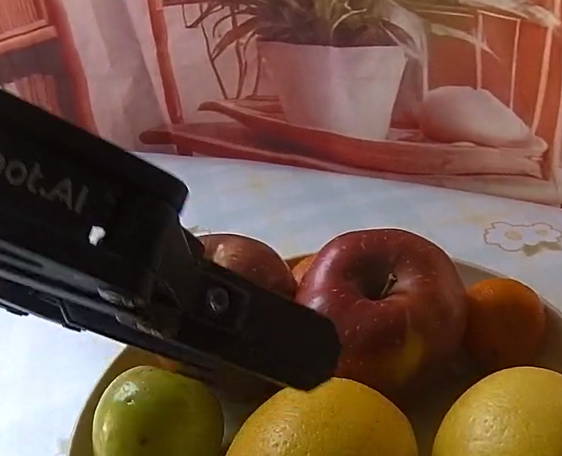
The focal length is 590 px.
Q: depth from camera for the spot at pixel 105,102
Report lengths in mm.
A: It's roughly 663 millimeters from the lens.
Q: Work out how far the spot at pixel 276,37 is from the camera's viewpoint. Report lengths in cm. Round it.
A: It's roughly 51 centimeters from the lens.
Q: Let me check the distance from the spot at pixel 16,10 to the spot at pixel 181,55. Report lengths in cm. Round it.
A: approx 25 centimeters
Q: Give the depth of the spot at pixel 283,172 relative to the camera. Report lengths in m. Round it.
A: Roughly 0.43 meters from the viewpoint.
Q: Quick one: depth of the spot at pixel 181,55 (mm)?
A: Estimated at 585 millimeters.
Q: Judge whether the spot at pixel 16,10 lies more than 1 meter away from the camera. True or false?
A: False.
